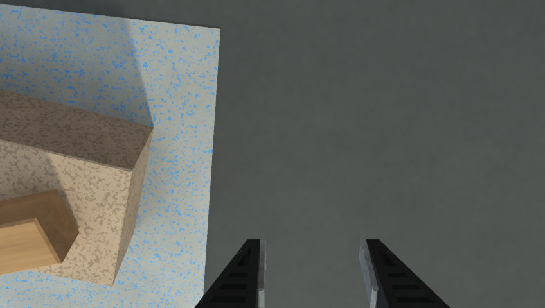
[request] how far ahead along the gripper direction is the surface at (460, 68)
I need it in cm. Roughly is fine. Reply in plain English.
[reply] The approach depth from the fingertips to the surface at (460, 68) is about 14 centimeters.
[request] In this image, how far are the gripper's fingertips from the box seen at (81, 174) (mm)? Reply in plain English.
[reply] The box seen at (81, 174) is located 139 millimeters from the end effector's fingertips.
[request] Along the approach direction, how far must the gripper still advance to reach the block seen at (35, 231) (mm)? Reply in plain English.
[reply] For the fingertips to be even with the block seen at (35, 231), the arm must advance 48 millimeters.
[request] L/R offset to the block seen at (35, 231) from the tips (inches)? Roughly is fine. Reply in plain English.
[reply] The side offset from the fingertips to the block seen at (35, 231) works out to 5 inches left.
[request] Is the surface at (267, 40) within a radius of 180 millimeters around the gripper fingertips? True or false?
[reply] true
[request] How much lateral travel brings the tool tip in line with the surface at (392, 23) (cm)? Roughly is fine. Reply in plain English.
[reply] The sideways correction needed to align the end effector with the surface at (392, 23) is 5 centimeters right.
